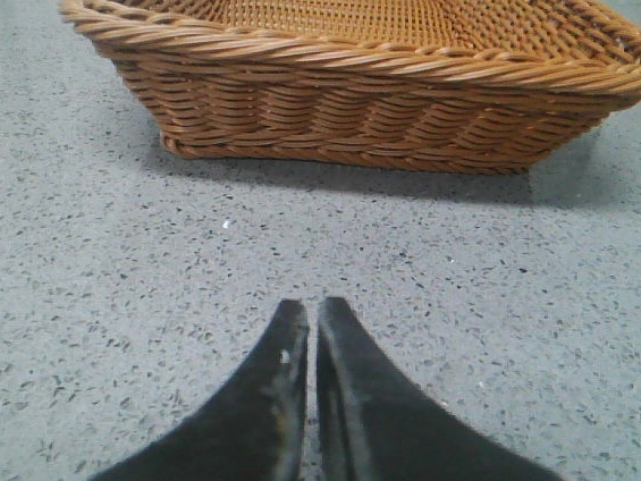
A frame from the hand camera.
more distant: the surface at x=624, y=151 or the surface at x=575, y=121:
the surface at x=624, y=151
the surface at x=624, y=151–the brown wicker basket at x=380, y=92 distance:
17 centimeters
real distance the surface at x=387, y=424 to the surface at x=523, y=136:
20 centimeters
